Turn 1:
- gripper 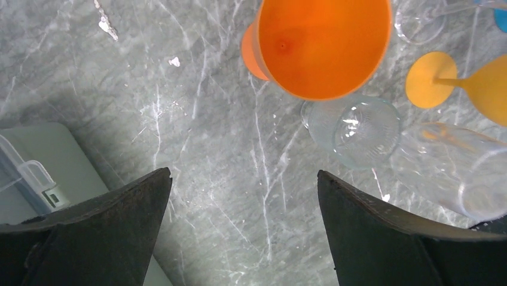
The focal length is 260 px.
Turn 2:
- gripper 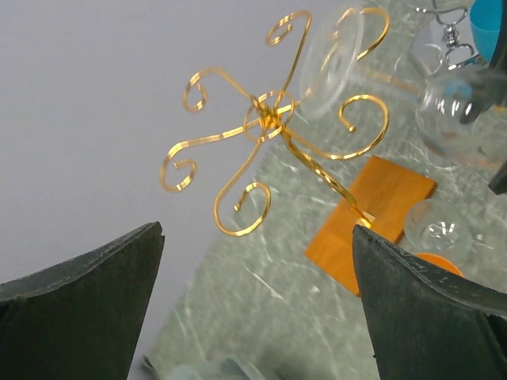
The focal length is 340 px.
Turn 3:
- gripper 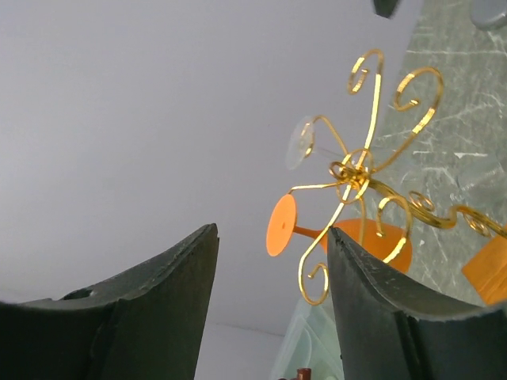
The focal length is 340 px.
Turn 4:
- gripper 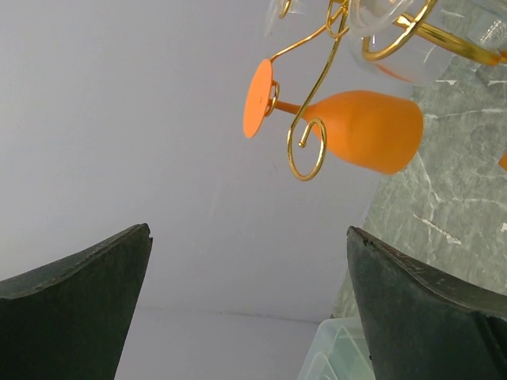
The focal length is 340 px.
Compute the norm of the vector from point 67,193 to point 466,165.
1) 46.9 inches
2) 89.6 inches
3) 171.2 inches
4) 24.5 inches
4)
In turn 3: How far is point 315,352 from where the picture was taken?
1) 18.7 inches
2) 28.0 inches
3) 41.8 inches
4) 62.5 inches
1)
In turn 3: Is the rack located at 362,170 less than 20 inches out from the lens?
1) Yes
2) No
1)
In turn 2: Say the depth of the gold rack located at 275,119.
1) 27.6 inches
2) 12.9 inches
2)
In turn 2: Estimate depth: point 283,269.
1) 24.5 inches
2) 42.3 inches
1)
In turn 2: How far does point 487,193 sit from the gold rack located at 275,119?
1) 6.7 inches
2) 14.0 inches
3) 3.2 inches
2)
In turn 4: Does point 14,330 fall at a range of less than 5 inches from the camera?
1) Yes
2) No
1)
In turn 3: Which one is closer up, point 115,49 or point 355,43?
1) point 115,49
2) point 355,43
1)
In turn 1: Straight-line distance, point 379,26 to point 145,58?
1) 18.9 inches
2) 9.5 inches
2)
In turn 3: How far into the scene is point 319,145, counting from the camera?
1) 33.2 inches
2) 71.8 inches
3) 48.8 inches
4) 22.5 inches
1)
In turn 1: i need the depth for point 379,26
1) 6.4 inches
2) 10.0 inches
1)
